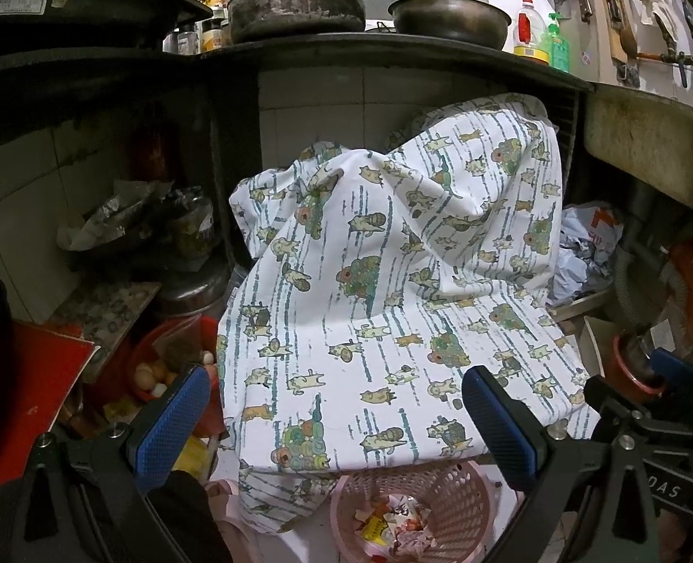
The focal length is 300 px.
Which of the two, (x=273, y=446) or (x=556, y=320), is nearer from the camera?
(x=273, y=446)

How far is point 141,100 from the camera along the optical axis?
1.869 feet

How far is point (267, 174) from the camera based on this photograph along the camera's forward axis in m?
0.570

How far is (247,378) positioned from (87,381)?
29.2 cm

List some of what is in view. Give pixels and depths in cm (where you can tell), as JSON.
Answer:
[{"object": "crumpled white plastic bag", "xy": [584, 246], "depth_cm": 56.1}, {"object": "metal bowl", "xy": [449, 18]}, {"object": "oil bottle", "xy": [527, 29]}, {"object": "green soap bottle", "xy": [558, 44]}, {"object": "printed cloth", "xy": [384, 295], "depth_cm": 49.0}]

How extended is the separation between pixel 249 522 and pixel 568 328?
2.908 feet

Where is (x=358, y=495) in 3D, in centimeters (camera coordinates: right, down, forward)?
(2.7, 41.3, 46.9)

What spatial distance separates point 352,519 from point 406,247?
520 mm

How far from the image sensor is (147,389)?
439 millimetres

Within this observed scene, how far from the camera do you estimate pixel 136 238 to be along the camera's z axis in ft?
1.603

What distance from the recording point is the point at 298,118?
74.1 cm

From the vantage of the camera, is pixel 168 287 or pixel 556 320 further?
pixel 556 320

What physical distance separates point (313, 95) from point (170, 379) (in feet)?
2.613

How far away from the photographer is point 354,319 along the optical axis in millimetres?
497

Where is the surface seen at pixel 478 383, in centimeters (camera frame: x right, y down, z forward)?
(4.9, 3.8, 9.8)

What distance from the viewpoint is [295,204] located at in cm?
44.8

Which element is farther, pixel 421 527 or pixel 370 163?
pixel 421 527

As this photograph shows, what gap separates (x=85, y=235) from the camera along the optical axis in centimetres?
42.2
